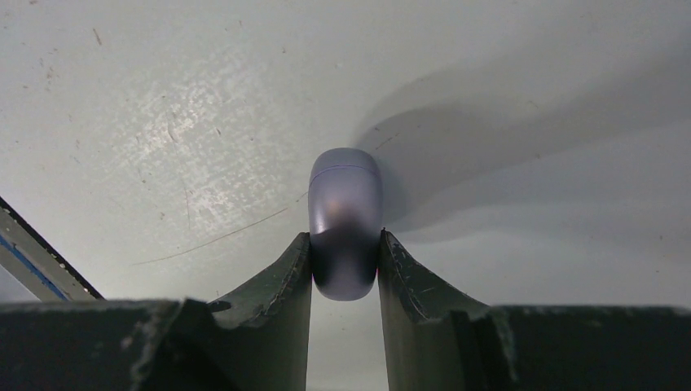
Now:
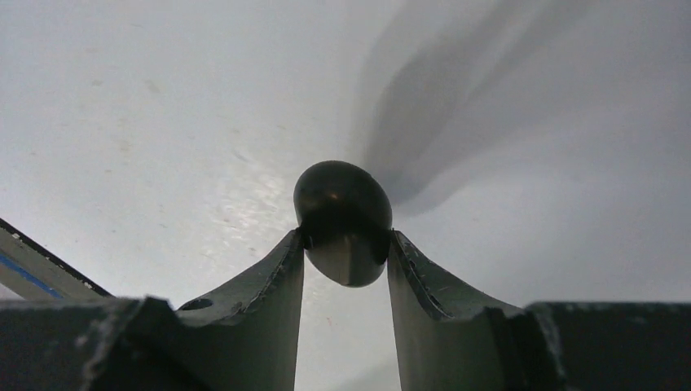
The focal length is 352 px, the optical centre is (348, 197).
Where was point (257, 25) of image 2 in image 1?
[220, 41]
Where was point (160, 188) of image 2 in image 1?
[81, 127]
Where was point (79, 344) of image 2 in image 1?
on the gripper
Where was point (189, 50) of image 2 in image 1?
[146, 26]
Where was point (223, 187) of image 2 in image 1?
[149, 155]
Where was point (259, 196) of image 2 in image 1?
[182, 177]
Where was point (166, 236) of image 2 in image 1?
[77, 170]
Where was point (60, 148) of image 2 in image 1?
out of view
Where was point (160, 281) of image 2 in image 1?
[59, 204]
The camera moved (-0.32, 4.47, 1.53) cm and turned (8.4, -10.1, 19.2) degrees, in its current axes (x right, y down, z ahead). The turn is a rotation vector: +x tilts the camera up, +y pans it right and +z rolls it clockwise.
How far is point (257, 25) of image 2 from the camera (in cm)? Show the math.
Same point in image 1: (220, 41)
Lens distortion: small
Without the rotation = (220, 41) rotated by (-8.4, 10.1, -19.2) degrees = (258, 140)
Disparity in y = 140 - 25 = 115 px
Pixels from centre = 140 - 197 = -57 px
Depth = (focal length * move down - pixels from centre * move ahead) / disparity = (352 * 4.47 - (-57) * 1.53) / 115 = (1573.44 - (-87.21)) / 115 = 1660.65 / 115 = 14.4 cm
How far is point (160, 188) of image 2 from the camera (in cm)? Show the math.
Same point in image 1: (81, 127)
Lens distortion: small
Without the rotation = (81, 127) rotated by (-8.4, 10.1, -19.2) degrees = (168, 255)
Disparity in y = 255 - 188 = 67 px
Pixels from centre = 255 - 197 = 58 px
Depth = (focal length * move down - pixels from centre * move ahead) / disparity = (352 * 4.47 - 58 * 1.53) / 67 = (1573.44 - 88.74) / 67 = 1484.7 / 67 = 22.2 cm
